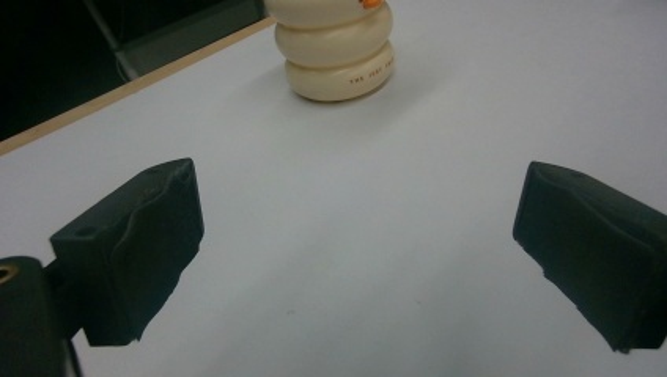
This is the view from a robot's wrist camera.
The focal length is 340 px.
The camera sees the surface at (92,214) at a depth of 6.7 centimetres.
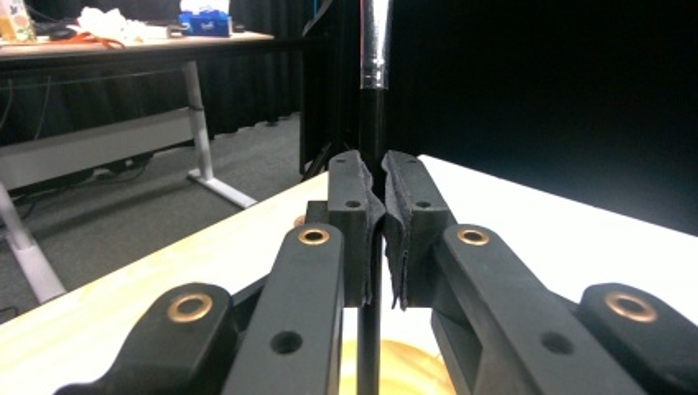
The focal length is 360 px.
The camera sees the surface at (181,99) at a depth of 170.9 centimetres.
